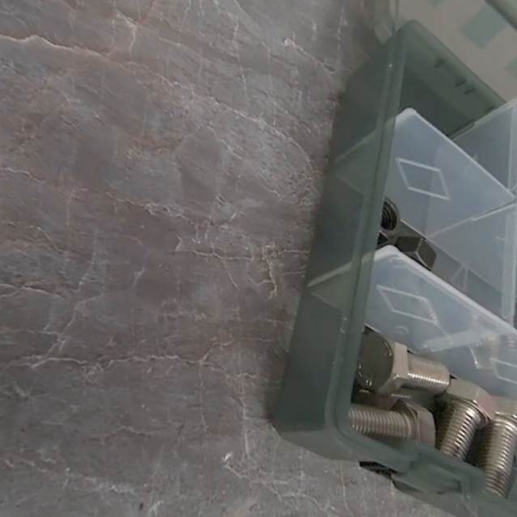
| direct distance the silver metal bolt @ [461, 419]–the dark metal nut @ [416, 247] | 7.9 centimetres |
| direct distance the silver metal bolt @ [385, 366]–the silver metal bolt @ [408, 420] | 2.4 centimetres |
